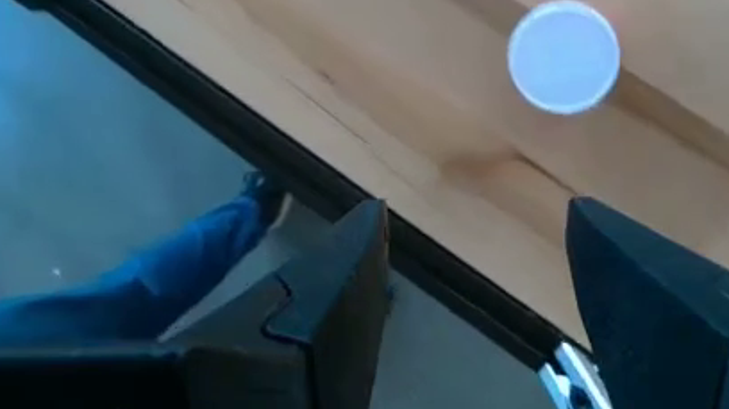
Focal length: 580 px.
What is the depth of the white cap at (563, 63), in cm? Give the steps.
Physical span: about 2.7 cm
Endpoints: (563, 0), (563, 113)
Span in the image = 113 - 0 = 113 px
Distance = focal length * physical span / span in the image = 580 * 2.7 / 113 = 13.9 cm
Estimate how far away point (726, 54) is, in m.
0.186
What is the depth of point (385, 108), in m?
0.228
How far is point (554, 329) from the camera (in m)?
0.226
